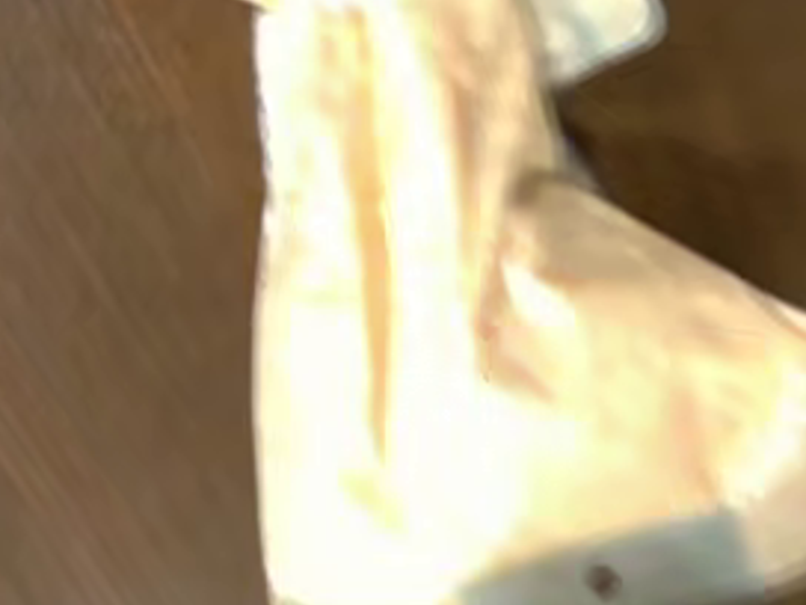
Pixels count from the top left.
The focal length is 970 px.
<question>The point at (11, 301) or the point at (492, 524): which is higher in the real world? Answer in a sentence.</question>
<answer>The point at (492, 524) is higher.</answer>
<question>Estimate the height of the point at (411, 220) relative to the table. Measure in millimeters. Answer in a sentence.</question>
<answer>Its height is 27 mm.</answer>
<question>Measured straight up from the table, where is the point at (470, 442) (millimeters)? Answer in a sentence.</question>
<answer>Its height is 29 mm.</answer>
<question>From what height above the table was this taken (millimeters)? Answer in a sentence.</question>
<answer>The camera is at 232 mm.</answer>
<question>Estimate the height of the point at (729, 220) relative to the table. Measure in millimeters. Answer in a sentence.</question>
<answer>It's 0 mm up.</answer>
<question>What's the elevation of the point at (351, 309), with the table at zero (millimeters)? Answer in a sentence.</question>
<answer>It's 21 mm up.</answer>
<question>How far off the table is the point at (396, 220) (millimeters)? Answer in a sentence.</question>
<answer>Its height is 25 mm.</answer>
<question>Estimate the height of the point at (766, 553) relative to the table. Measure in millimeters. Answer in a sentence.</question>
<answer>Its height is 40 mm.</answer>
